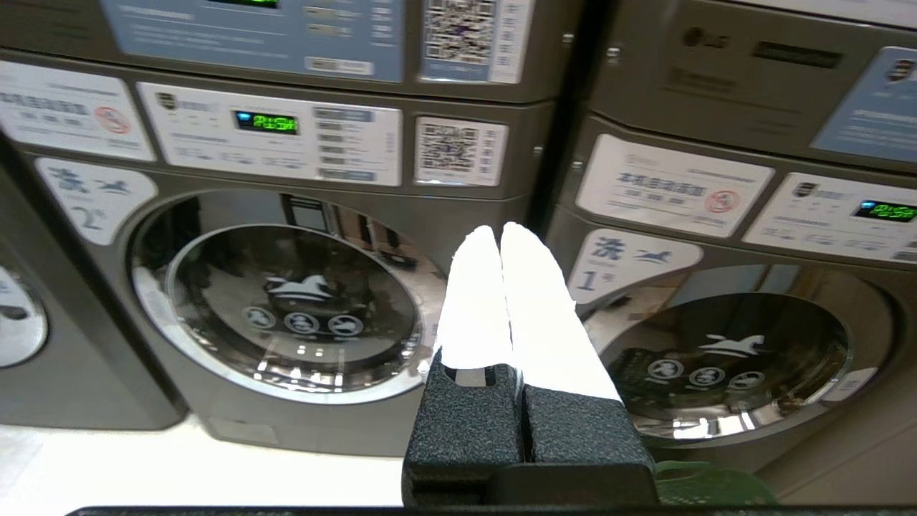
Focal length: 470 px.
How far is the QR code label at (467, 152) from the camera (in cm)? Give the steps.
Actual span ≈ 10.1 cm
Opposite edges: (416, 149), (502, 155)
Span in the image = sqrt((502 - 416)^2 + (155 - 149)^2) = 86 px
Depth = focal length * actual span / span in the image = 470 * 10.1 / 86 = 55.2 cm
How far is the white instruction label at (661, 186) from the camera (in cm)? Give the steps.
Actual span ≈ 19.4 cm
Opposite edges: (586, 171), (751, 205)
Span in the image = sqrt((751 - 586)^2 + (205 - 171)^2) = 168 px
Depth = focal length * actual span / span in the image = 470 * 19.4 / 168 = 54.3 cm
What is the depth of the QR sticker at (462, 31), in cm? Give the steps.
Actual span ≈ 6.5 cm
Opposite edges: (426, 30), (493, 32)
Span in the image = sqrt((493 - 426)^2 + (32 - 30)^2) = 67 px
Depth = focal length * actual span / span in the image = 470 * 6.5 / 67 = 45.6 cm
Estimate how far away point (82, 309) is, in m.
0.844
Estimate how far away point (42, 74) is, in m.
0.493
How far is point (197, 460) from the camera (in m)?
1.152
